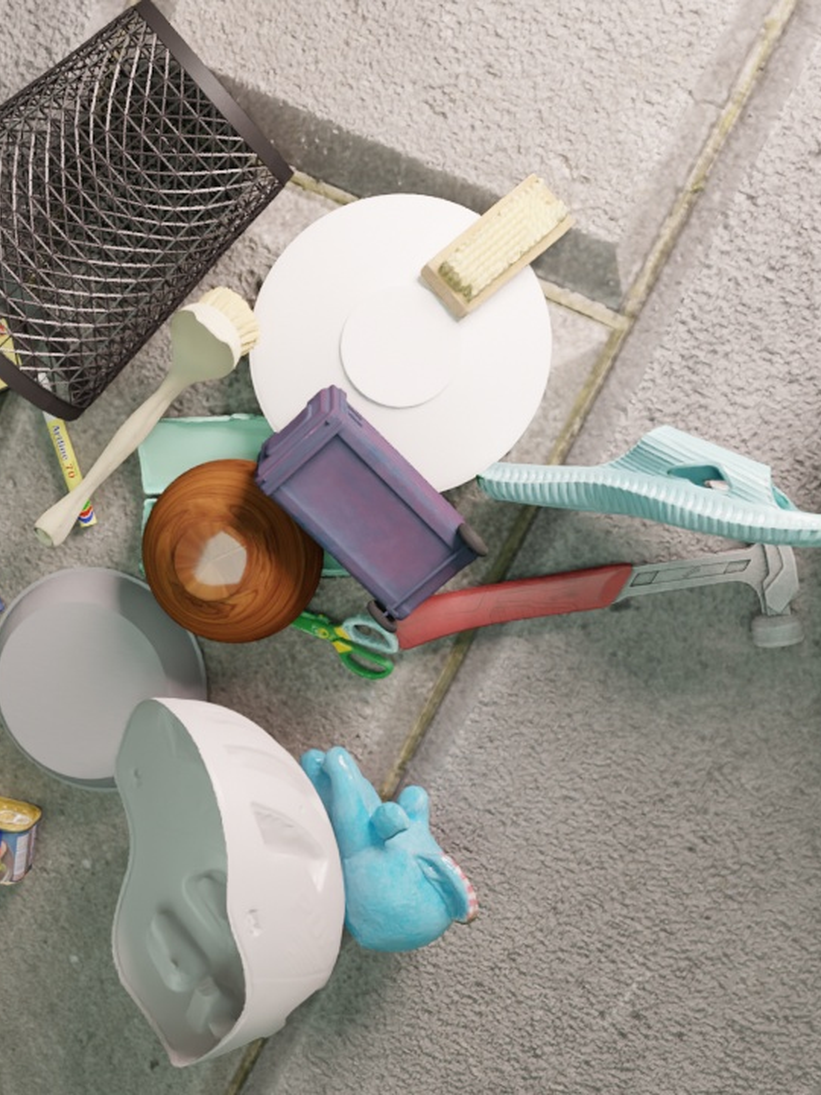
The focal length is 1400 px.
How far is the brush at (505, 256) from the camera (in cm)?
102.2
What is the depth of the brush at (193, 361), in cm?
109.5
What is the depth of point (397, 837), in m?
1.075
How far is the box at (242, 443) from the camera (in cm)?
112.2
